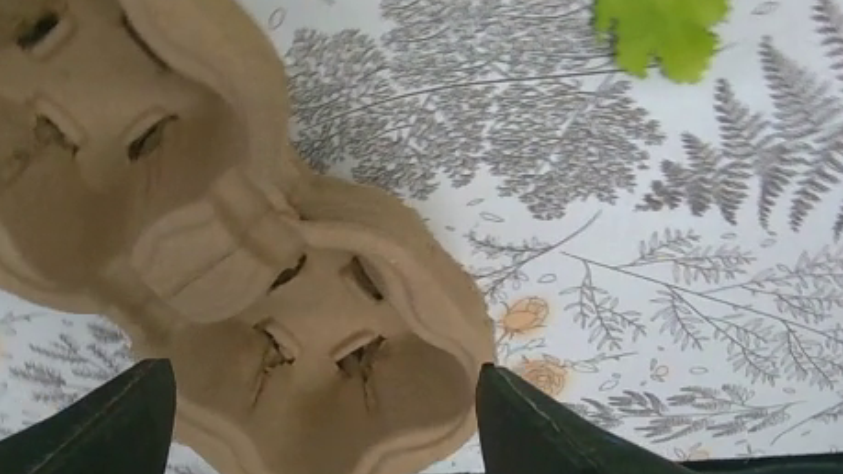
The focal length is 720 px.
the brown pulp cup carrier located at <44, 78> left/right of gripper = left
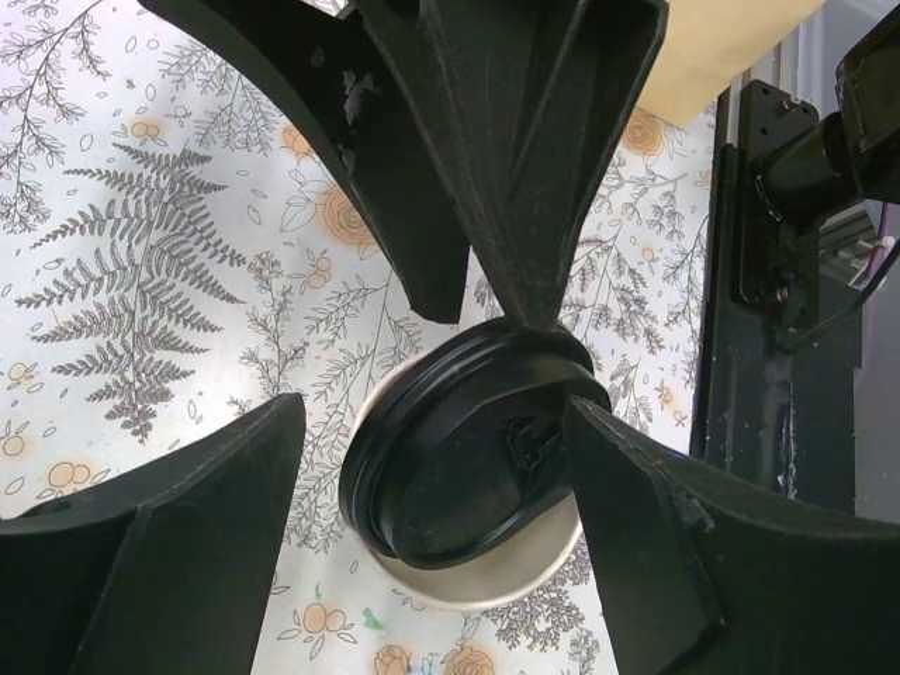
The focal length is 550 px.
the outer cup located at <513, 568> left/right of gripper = right
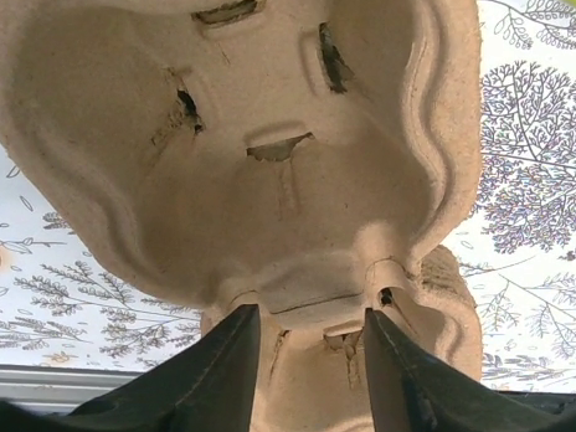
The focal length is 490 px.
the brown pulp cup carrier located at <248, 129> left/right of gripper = left
